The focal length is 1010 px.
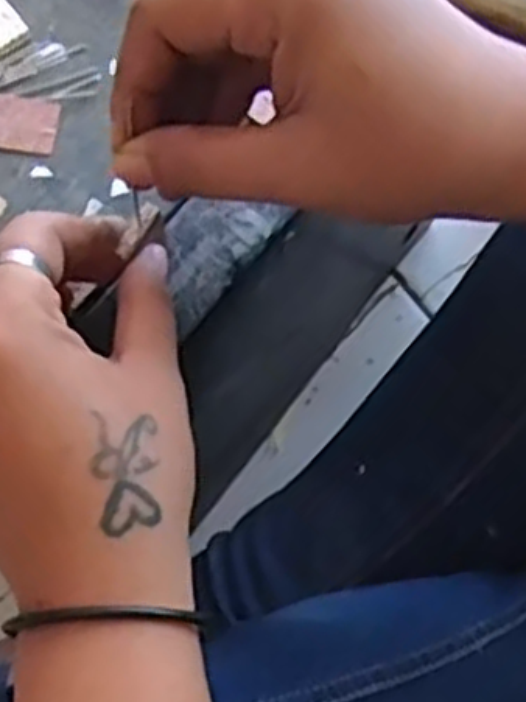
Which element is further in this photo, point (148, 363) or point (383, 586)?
point (383, 586)

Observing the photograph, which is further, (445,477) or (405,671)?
(445,477)

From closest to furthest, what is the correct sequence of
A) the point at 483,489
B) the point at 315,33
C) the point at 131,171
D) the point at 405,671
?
the point at 315,33, the point at 131,171, the point at 405,671, the point at 483,489

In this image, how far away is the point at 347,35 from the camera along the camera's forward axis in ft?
0.805

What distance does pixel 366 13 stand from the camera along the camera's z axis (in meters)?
0.247

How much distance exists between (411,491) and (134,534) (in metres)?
0.188

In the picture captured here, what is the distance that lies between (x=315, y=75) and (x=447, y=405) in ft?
0.625

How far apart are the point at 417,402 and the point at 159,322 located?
15.3 cm

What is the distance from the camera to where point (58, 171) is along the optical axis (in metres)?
0.350

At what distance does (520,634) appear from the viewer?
39.1cm

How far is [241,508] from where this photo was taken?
490mm

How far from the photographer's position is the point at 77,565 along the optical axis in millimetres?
252

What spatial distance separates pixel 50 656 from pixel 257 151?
0.139 meters

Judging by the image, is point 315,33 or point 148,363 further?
point 148,363

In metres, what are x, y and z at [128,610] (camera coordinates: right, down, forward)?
(-0.034, 0.066, 0.250)

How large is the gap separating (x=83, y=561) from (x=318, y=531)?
7.49 inches

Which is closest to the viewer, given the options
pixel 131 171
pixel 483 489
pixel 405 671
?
pixel 131 171

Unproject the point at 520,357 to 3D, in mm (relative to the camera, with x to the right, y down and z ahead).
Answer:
(99, 3, 393)

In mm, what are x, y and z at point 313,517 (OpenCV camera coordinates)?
(22, 71, 428)

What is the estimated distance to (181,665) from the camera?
253 mm

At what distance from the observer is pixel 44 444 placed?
25.3 centimetres

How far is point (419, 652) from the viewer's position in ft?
1.202

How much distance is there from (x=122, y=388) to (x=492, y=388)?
182 millimetres
